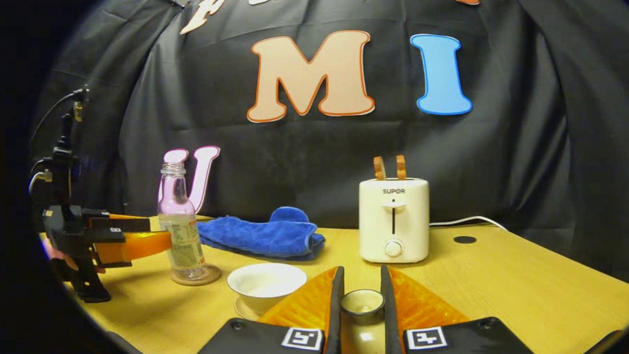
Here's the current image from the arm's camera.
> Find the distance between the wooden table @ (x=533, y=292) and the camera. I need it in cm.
The wooden table @ (x=533, y=292) has a depth from the camera of 14.9cm.
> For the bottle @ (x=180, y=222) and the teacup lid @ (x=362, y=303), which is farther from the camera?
Depth comparison of the bottle @ (x=180, y=222) and the teacup lid @ (x=362, y=303): the farther is the bottle.
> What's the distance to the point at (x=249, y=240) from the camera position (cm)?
The z-distance from the camera to the point at (x=249, y=240) is 44.8cm.
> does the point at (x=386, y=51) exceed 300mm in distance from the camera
Yes
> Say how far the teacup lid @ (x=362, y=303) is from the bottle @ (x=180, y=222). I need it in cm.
Measured in 3D, the distance from the teacup lid @ (x=362, y=303) to the bottle @ (x=180, y=222) is 29.0cm.
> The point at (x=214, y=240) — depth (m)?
From the lens, the point at (x=214, y=240) is about 0.467m away.
